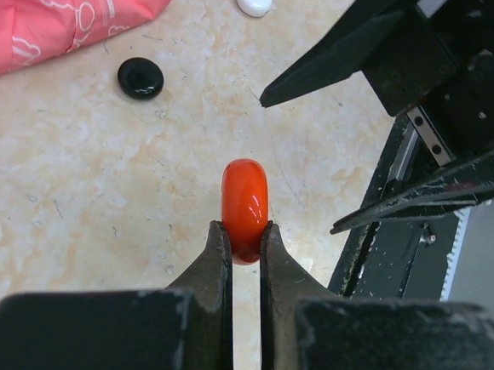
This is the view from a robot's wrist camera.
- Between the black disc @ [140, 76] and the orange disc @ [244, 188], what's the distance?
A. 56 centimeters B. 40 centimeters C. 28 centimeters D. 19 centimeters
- C
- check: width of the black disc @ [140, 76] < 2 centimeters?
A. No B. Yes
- A
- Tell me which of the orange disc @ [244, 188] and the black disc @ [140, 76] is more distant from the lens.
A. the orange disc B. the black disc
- B
